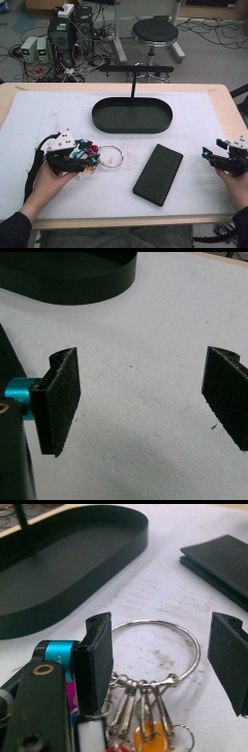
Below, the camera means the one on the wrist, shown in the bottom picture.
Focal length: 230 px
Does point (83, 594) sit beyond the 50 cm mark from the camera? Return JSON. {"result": false}
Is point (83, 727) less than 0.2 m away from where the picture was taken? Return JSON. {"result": true}
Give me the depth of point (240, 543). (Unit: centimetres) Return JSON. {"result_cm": 28.9}
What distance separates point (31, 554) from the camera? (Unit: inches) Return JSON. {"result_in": 13.2}
